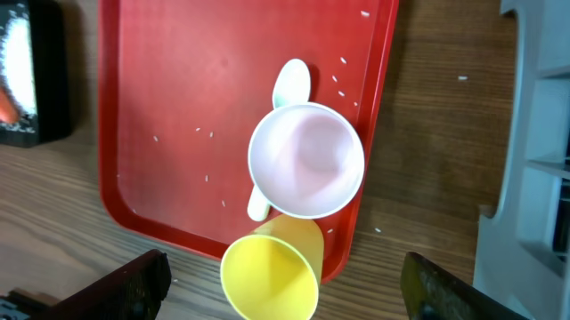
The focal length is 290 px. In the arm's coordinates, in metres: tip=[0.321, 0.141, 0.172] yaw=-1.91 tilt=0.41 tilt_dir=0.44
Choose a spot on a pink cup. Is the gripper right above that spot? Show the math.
Pink cup: pixel (305, 155)
Spot straight below the gripper: (335, 178)
Offset right in the image ≈ -0.032 m
Offset up in the image ≈ 0.014 m
Image right, in the arm's axes = (cos(yaw), sin(yaw)) = (cos(-1.91), sin(-1.91)) = (-0.333, -0.943)
Image up, in the arm's axes = (-sin(yaw), cos(yaw)) = (0.943, -0.333)
Move = offset right × image right + offset up × image up = -0.032 × (-0.333, -0.943) + 0.014 × (0.943, -0.333) = (0.024, 0.026) m
Goal = tip + move = (0.321, 0.141) + (0.024, 0.026) = (0.345, 0.167) m
Distance to move = √(0.024² + 0.026²) = 0.035 m
Lined up (within 0.02 m)? 0.035 ≥ 0.02, so no
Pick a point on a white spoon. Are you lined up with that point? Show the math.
White spoon: pixel (291, 90)
Spot straight below the gripper: (335, 178)
Offset right in the image ≈ -0.044 m
Offset up in the image ≈ 0.073 m
Image right, in the arm's axes = (cos(yaw), sin(yaw)) = (cos(-1.91), sin(-1.91)) = (-0.333, -0.943)
Image up, in the arm's axes = (-sin(yaw), cos(yaw)) = (0.943, -0.333)
Move = offset right × image right + offset up × image up = -0.044 × (-0.333, -0.943) + 0.073 × (0.943, -0.333) = (0.083, 0.017) m
Goal = tip + move = (0.321, 0.141) + (0.083, 0.017) = (0.404, 0.158) m
Distance to move = √(0.083² + 0.017²) = 0.085 m
Lined up (within 0.02 m)? 0.085 ≥ 0.02, so no
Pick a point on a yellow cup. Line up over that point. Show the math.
Yellow cup: pixel (272, 261)
Spot straight below the gripper: (335, 178)
Offset right in the image ≈ -0.061 m
Offset up in the image ≈ -0.089 m
Image right, in the arm's axes = (cos(yaw), sin(yaw)) = (cos(-1.91), sin(-1.91)) = (-0.333, -0.943)
Image up, in the arm's axes = (-sin(yaw), cos(yaw)) = (0.943, -0.333)
Move = offset right × image right + offset up × image up = -0.061 × (-0.333, -0.943) + (-0.089) × (0.943, -0.333) = (-0.064, 0.087) m
Goal = tip + move = (0.321, 0.141) + (-0.064, 0.087) = (0.257, 0.228) m
Distance to move = √((-0.064)² + 0.087²) = 0.108 m
Already lined up (within 0.02 m)? 0.108 ≥ 0.02, so no
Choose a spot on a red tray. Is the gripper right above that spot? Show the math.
Red tray: pixel (194, 53)
Spot straight below the gripper: (335, 178)
Offset right in the image ≈ -0.149 m
Offset up in the image ≈ 0.113 m
Image right, in the arm's axes = (cos(yaw), sin(yaw)) = (cos(-1.91), sin(-1.91)) = (-0.333, -0.943)
Image up, in the arm's axes = (-sin(yaw), cos(yaw)) = (0.943, -0.333)
Move = offset right × image right + offset up × image up = -0.149 × (-0.333, -0.943) + 0.113 × (0.943, -0.333) = (0.156, 0.103) m
Goal = tip + move = (0.321, 0.141) + (0.156, 0.103) = (0.477, 0.244) m
Distance to move = √(0.156² + 0.103²) = 0.187 m
Lined up (within 0.02 m)? 0.187 ≥ 0.02, so no
